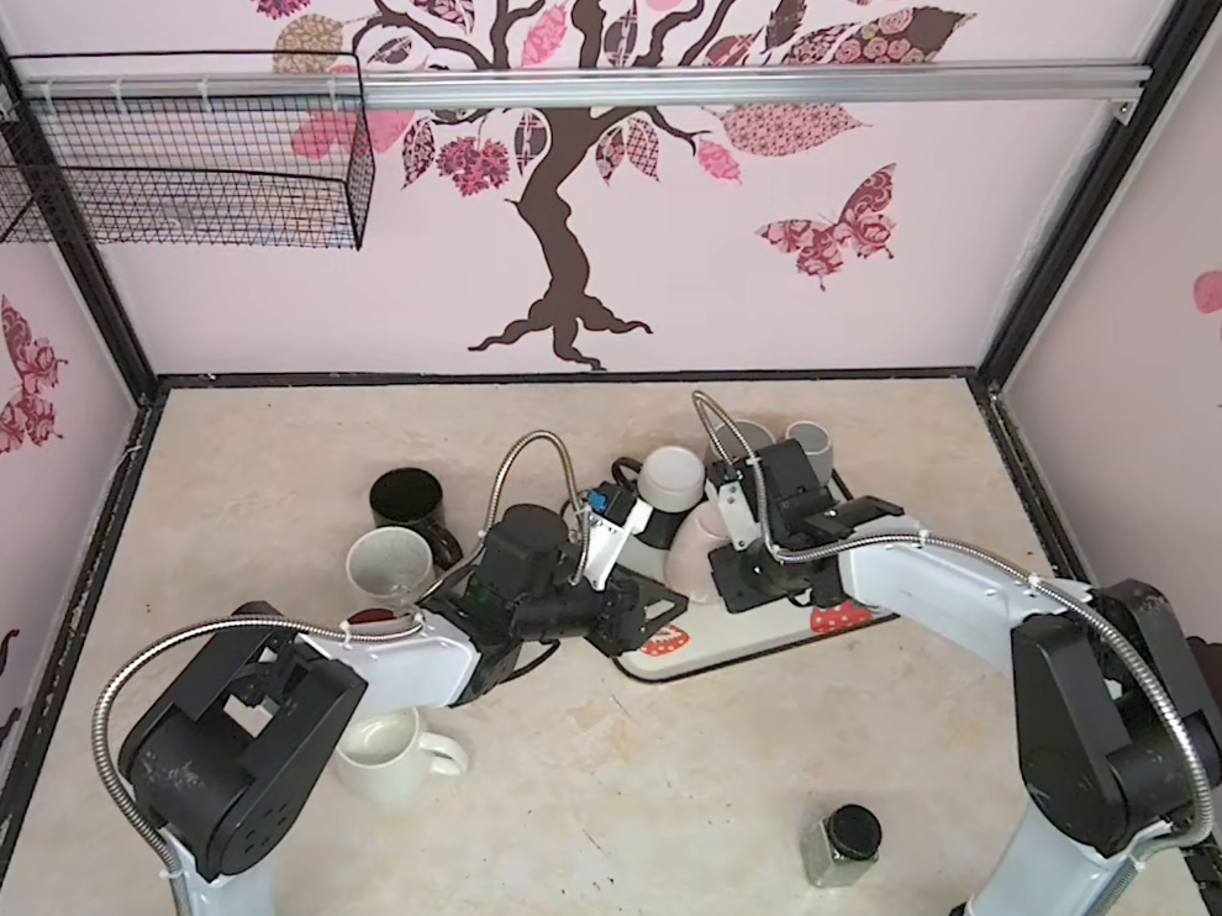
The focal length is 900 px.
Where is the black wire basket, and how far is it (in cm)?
(131, 148), 96.2 cm
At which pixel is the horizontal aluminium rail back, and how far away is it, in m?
(536, 85), 0.945 m
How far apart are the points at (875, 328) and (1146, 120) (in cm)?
37.8
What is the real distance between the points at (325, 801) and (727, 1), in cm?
88.9
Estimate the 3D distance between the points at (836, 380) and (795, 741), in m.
0.516
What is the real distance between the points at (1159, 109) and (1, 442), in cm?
127.9
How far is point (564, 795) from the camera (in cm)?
87.5
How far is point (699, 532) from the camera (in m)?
0.952
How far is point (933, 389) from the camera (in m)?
1.223
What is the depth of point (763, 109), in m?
1.002
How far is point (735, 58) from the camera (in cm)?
94.9
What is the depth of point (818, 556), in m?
0.681
